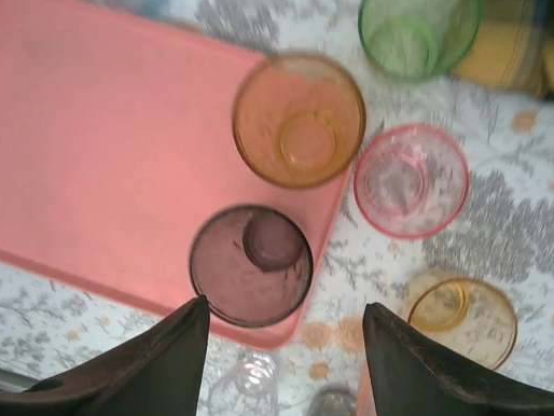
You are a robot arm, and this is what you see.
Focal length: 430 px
Say whether the plaid cloth at pixel <530, 52> is less than 21 centimetres from the pincer tips.
no
